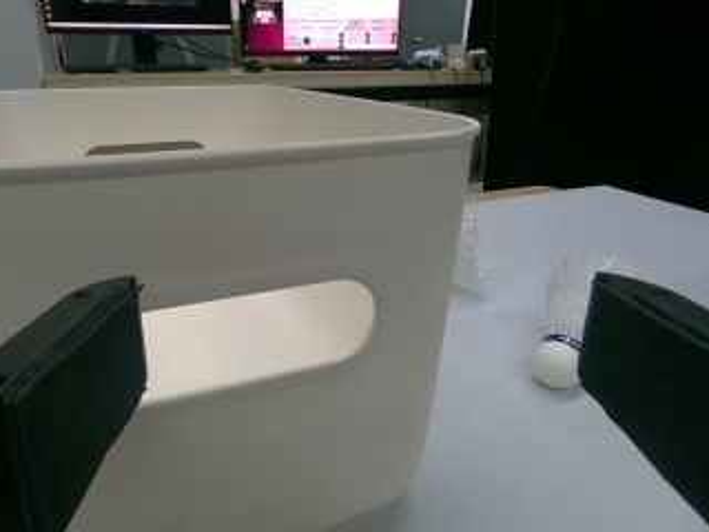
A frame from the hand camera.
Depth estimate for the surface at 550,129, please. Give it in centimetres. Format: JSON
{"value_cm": 150.5}
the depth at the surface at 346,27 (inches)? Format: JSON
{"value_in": 68.3}
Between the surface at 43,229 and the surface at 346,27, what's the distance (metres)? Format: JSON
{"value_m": 1.855}
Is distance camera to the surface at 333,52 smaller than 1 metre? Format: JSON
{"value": false}
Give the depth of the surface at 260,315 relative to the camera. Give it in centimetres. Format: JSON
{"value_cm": 31.2}
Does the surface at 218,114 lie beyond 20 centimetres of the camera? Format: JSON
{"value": true}
